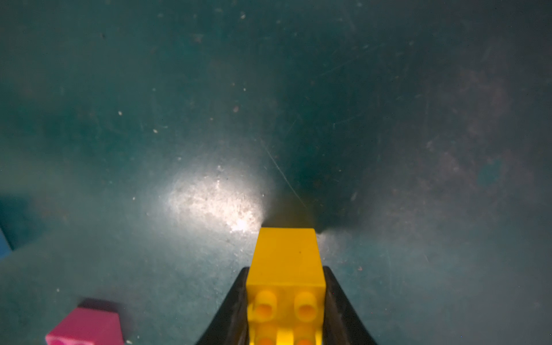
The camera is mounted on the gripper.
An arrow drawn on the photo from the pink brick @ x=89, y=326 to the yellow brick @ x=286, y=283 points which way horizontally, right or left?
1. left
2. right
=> 2
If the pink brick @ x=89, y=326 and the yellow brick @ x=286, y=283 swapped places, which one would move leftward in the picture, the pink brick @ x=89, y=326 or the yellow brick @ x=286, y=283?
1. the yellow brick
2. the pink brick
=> 1
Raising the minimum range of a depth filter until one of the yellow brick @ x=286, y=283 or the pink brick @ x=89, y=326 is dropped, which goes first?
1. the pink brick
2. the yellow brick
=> 2
